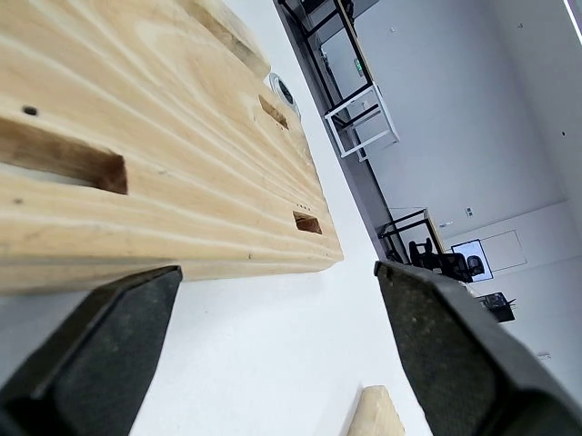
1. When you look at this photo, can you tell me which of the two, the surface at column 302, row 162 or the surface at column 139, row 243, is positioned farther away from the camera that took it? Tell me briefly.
The surface at column 302, row 162 is more distant.
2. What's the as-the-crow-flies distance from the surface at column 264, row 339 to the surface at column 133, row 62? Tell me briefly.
~135 millimetres
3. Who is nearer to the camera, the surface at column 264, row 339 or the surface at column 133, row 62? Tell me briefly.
The surface at column 133, row 62, I think.
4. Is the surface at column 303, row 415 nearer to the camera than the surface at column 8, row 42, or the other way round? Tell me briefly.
The surface at column 8, row 42 sits closer.
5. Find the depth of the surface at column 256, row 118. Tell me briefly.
170 millimetres.
